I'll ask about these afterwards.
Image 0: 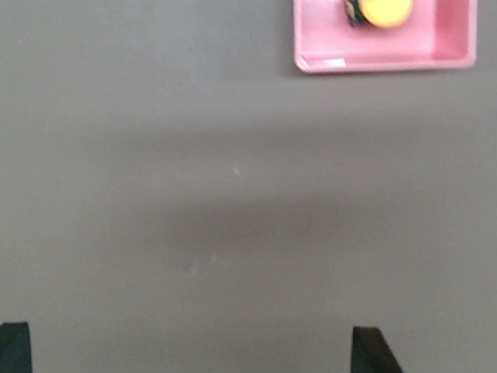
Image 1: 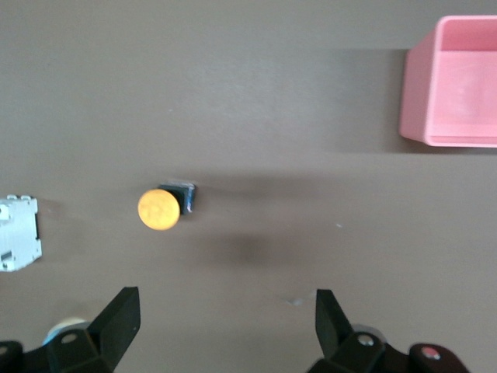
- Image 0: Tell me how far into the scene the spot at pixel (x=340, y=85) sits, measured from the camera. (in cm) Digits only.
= 51.4
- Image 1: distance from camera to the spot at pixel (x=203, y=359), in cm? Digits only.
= 39.7
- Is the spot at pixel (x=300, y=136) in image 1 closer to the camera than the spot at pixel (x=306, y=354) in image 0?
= Yes
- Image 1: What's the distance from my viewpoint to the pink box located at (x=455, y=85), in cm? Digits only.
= 32.6
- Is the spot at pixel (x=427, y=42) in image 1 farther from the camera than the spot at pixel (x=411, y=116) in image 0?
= No
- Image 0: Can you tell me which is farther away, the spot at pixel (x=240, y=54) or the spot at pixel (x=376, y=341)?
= spot at pixel (x=240, y=54)
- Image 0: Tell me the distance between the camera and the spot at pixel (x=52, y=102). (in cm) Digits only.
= 51.3
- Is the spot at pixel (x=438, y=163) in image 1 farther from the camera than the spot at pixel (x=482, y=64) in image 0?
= No
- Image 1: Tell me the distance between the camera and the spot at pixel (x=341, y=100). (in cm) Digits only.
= 33.4
